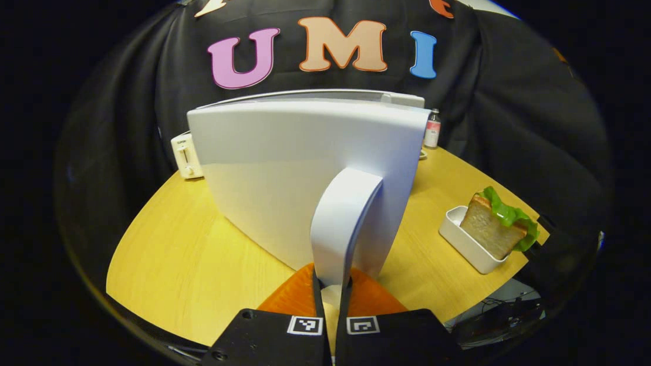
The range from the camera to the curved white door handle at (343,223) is 0.08 m.
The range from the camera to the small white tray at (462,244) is 0.23 m.
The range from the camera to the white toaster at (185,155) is 0.46 m.
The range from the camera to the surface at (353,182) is 0.09 m.
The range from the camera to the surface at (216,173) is 0.23 m.
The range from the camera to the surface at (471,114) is 0.70 m.
